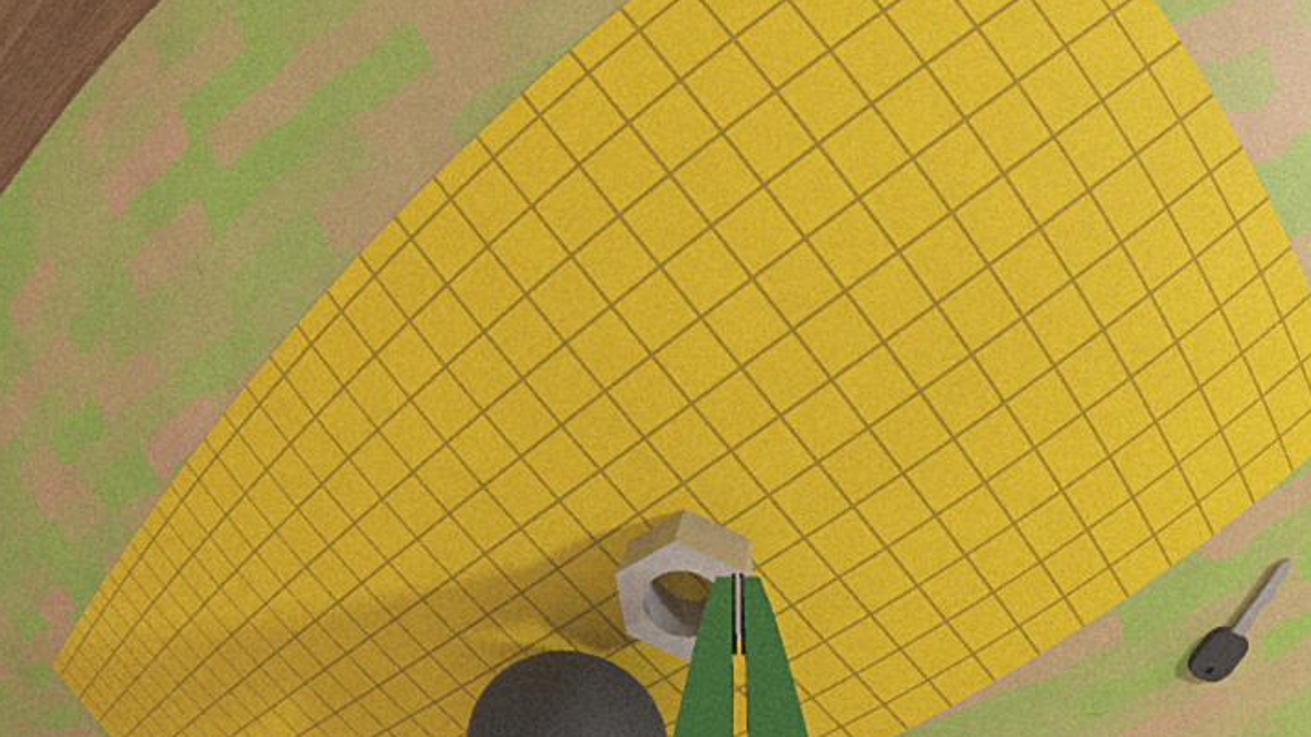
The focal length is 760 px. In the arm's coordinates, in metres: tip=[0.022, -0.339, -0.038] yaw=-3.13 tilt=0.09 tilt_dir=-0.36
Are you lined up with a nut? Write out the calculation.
Nut: at (672, 552)
Where the gripper would land: (747, 529)
Gap right in the image ≈ -0.021 m
Gap up in the image ≈ 0.003 m
Image right, in the arm's axes = (cos(yaw), sin(yaw)) = (cos(-3.13), sin(-3.13)) = (-1.000, -0.012)
Image up, in the arm's axes = (-sin(yaw), cos(yaw)) = (0.012, -1.000)
Move = gap right * image right + gap up * image up = -0.021 * (-1.000, -0.012) + 0.003 * (0.012, -1.000) = (0.021, -0.003) m
Goal = tip + move = (0.022, -0.339) + (0.021, -0.003) = (0.043, -0.342) m
Length of the move = sqrt(0.021^2 + (-0.003)^2) = 0.021 m
Lined up (within 0.02 m)? 0.021 >= 0.02, so no
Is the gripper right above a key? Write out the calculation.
Key: at (1232, 640)
Where the gripper would land: (747, 529)
Gap right in the image ≈ 0.181 m
Gap up in the image ≈ -0.052 m
Image right, in the arm's axes = (cos(yaw), sin(yaw)) = (cos(-3.13), sin(-3.13)) = (-1.000, -0.012)
Image up, in the arm's axes = (-sin(yaw), cos(yaw)) = (0.012, -1.000)
Move = gap right * image right + gap up * image up = 0.181 * (-1.000, -0.012) + (-0.052) * (0.012, -1.000) = (-0.182, 0.050) m
Goal = tip + move = (0.022, -0.339) + (-0.182, 0.050) = (-0.160, -0.289) m
Length of the move = sqrt((-0.182)^2 + 0.050^2) = 0.189 m
Lined up (within 0.02 m)? 0.189 >= 0.02, so no
